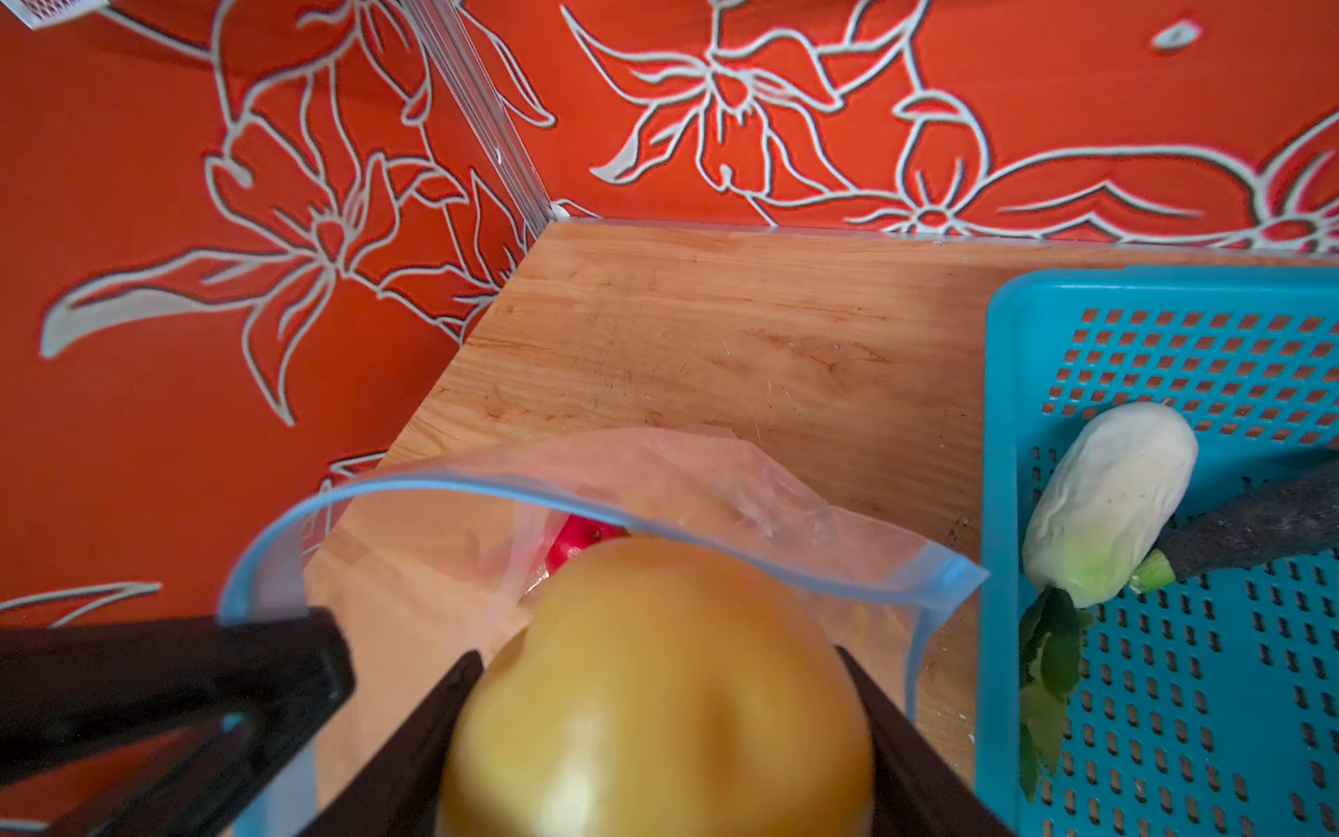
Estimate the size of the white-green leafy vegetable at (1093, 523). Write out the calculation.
True size ≈ 12.3 cm
Endpoints: (1053, 587), (1167, 407)
Apparent size = √((1167 - 1053)² + (587 - 407)²) = 213 px
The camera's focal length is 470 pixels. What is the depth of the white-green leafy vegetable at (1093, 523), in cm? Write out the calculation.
Distance = focal length · true size / apparent size = 470 · 12.3 / 213 = 27.1 cm
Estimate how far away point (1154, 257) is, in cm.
38.1
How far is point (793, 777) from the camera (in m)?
0.06
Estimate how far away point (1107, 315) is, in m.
0.27
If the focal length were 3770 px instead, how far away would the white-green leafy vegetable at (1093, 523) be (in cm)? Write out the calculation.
Distance = focal length · true size / apparent size = 3770 · 12.3 / 213 = 217.7 cm
